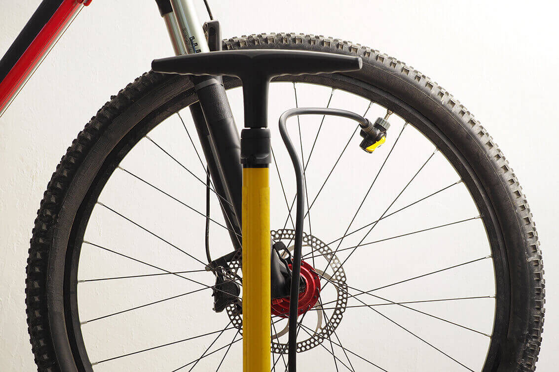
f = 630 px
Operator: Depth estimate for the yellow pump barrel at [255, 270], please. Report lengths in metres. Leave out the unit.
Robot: 0.677
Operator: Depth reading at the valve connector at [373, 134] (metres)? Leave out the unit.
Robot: 0.978
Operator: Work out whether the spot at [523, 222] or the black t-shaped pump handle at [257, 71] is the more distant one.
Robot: spot at [523, 222]
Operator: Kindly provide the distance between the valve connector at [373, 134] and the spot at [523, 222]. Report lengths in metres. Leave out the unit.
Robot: 0.264
